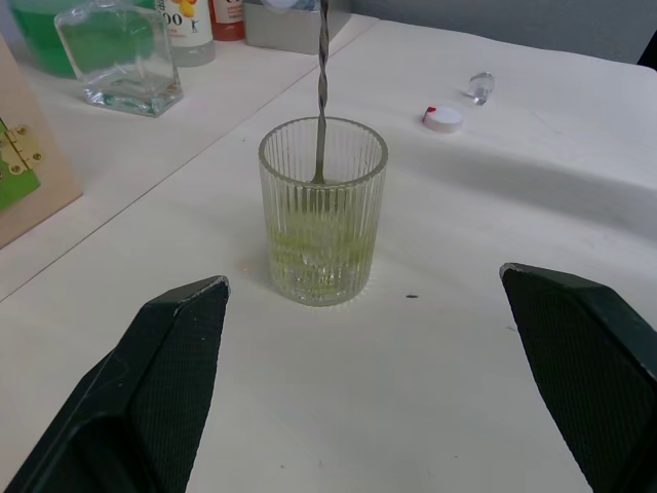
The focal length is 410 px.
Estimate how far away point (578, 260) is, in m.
0.286
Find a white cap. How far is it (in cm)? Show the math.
Position in the image: (441, 118)
Edges: (424, 115), (462, 122)
Size in pixels = sqrt((462 - 424)^2 + (122 - 115)^2) = 39 px
Physical size: about 3.8 cm
Depth = focal length * physical size / size in pixels = 410 * 3.8 / 39 = 39.9 cm
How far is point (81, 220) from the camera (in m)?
0.306
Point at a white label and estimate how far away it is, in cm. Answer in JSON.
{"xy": [186, 15], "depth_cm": 45.6}
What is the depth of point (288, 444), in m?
0.194
